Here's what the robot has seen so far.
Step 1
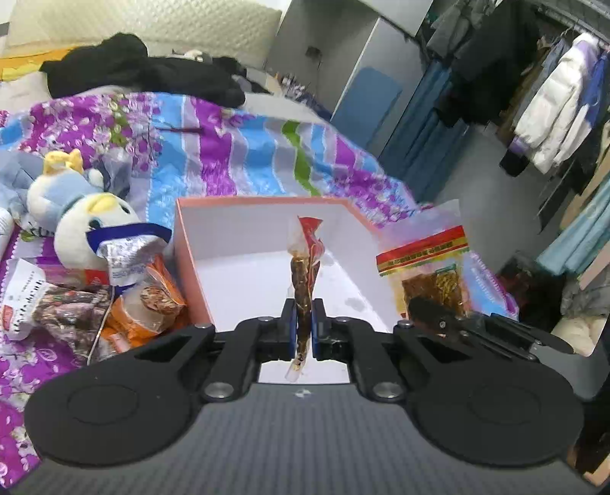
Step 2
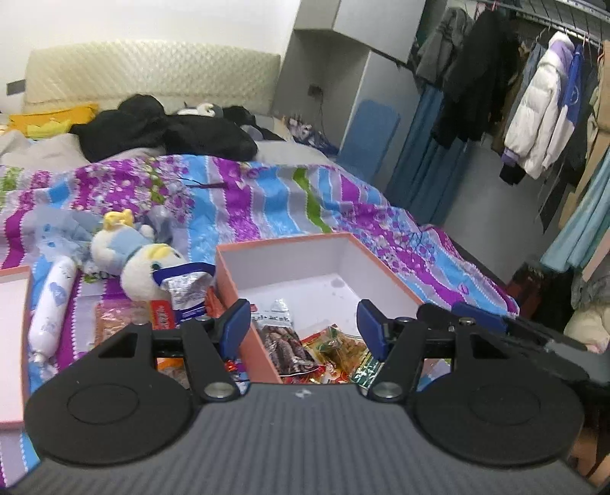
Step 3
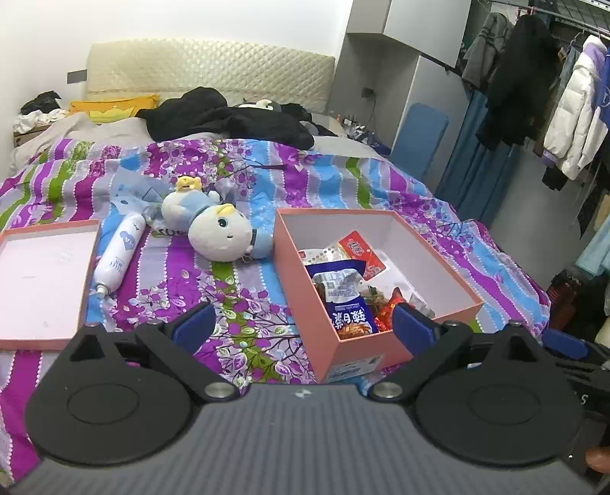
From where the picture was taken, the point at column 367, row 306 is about 19 inches away.
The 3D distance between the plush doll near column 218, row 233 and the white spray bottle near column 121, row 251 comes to 8 inches.
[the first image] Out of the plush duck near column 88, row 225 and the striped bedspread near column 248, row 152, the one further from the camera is the striped bedspread.
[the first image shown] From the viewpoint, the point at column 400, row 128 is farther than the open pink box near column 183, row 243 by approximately 77 inches.
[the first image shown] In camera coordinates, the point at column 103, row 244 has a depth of 11 inches.
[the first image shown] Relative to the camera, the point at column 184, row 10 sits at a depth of 46 inches.
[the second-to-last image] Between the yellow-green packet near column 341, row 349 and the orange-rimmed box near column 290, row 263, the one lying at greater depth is the orange-rimmed box.
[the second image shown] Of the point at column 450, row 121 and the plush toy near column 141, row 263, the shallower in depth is the plush toy near column 141, row 263.
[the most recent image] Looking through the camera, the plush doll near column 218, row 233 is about 21 inches away.
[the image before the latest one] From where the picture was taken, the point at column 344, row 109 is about 77 inches away.
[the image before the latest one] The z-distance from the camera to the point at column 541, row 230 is 44 inches.
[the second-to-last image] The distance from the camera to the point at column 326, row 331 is 20 inches.
